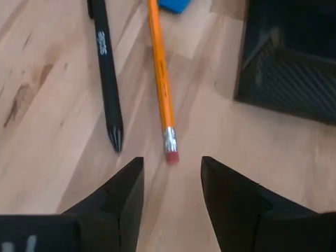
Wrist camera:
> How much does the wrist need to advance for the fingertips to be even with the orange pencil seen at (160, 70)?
roughly 0.059 m
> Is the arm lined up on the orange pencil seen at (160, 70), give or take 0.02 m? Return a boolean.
false
